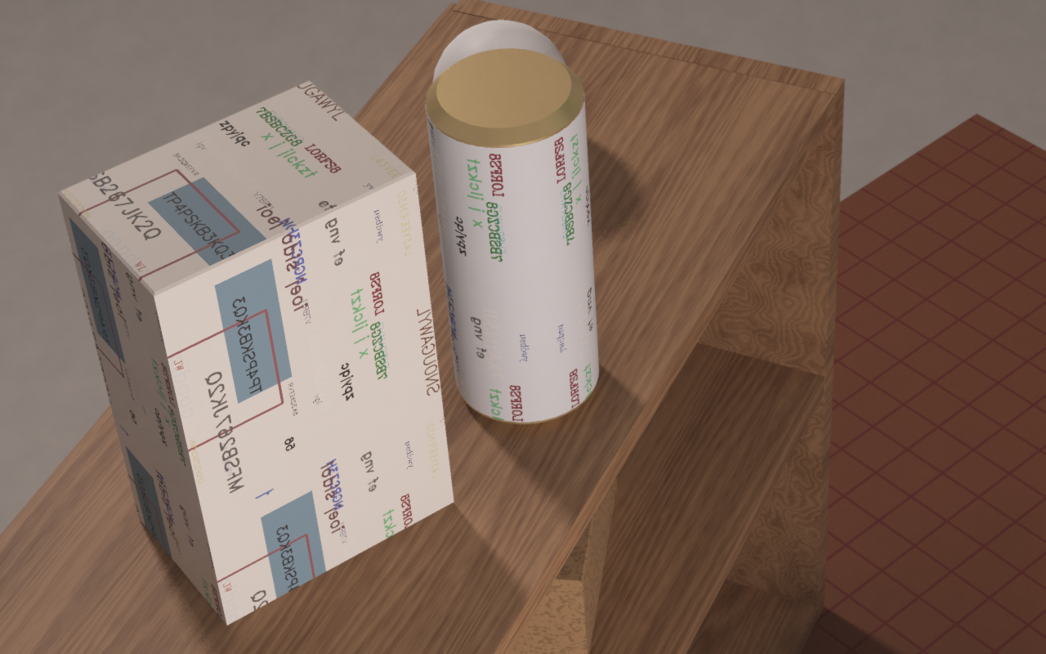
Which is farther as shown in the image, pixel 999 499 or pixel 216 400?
pixel 999 499

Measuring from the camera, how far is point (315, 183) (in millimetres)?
706

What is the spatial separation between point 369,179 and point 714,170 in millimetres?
264

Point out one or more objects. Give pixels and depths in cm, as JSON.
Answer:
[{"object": "box", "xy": [265, 344], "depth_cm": 70.9}]

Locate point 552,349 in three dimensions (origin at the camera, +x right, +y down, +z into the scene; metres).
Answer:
(0.010, 0.008, 0.806)

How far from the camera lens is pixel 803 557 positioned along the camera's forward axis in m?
1.168

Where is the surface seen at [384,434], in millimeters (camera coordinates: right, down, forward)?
(-46, 36, 764)

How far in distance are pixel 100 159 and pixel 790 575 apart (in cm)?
167.2

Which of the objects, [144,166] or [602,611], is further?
[602,611]

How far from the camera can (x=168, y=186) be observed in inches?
27.90

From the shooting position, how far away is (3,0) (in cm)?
296.3

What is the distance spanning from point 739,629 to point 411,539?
42.3 cm

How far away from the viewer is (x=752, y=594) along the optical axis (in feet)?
3.928

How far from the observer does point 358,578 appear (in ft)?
2.564

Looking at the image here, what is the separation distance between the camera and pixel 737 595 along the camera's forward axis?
3.929 feet

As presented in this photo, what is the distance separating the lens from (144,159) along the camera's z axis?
72.0 cm

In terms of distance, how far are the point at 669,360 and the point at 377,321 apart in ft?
0.520
